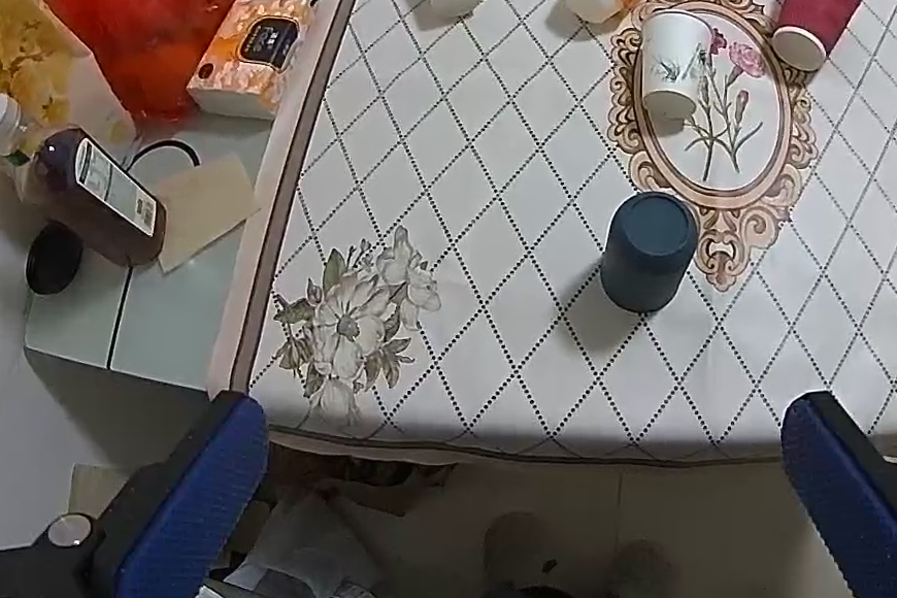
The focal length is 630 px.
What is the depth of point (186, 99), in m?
0.627
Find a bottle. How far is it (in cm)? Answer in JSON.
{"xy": [66, 177], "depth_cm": 43.6}
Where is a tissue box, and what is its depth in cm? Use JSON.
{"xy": [238, 75], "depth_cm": 60.4}
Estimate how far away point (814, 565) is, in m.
1.028
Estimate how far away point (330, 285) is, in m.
0.557
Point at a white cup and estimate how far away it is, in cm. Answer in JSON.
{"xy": [673, 38], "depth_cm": 57.9}
